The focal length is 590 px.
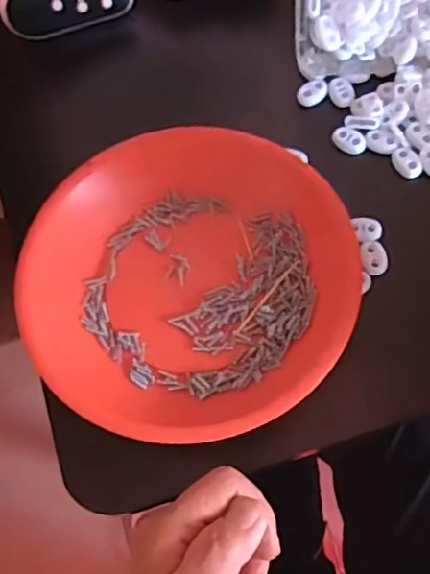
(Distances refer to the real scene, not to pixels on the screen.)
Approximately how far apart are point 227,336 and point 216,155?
12.2 cm

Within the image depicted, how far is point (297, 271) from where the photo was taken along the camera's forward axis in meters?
0.364

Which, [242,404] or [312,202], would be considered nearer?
[242,404]

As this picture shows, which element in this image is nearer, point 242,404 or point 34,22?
point 242,404

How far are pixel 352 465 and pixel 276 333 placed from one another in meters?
0.198

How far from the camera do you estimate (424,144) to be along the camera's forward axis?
393 mm

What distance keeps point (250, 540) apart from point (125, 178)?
0.244 meters

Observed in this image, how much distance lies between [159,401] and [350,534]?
10.19 inches

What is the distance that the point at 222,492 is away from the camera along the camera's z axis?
0.253 meters

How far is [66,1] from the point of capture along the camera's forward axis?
448 mm

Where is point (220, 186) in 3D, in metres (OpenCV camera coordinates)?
(0.005, -0.063, 0.399)

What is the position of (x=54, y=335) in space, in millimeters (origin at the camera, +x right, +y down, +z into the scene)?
(-92, 30, 352)

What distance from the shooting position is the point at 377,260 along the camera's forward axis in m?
0.365

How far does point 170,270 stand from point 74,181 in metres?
0.078

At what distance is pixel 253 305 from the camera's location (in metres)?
0.357

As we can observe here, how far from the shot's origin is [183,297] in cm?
36.8

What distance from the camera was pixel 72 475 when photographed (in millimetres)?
334

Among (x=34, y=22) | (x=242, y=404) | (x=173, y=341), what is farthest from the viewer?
(x=34, y=22)

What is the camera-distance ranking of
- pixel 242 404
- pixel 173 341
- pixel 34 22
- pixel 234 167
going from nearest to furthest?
pixel 242 404
pixel 173 341
pixel 234 167
pixel 34 22

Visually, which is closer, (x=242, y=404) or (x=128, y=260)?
(x=242, y=404)

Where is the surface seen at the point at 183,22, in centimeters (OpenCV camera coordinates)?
(-2.2, -20.6, 50.8)

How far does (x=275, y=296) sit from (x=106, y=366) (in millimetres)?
109

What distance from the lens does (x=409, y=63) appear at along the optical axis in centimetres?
40.8
